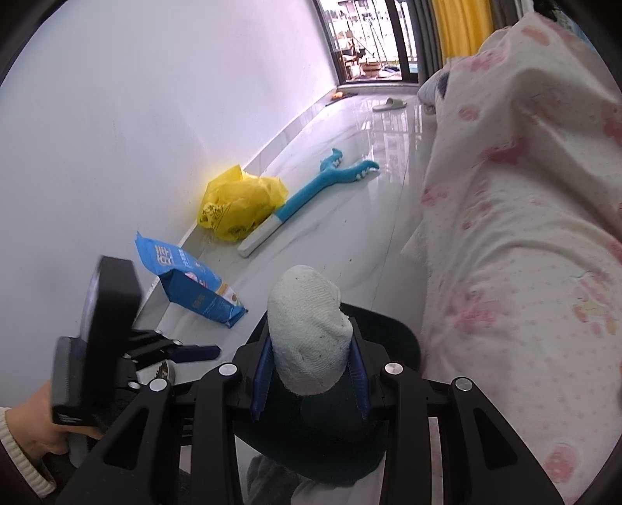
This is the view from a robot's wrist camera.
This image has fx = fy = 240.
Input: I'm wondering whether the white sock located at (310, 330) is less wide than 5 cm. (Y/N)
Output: Y.
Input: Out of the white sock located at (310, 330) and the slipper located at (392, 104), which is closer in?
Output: The closer one is the white sock.
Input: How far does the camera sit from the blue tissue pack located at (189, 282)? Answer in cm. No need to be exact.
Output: Estimated at 51 cm.
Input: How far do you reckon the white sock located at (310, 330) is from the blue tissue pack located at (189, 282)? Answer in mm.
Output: Approximately 500 mm.
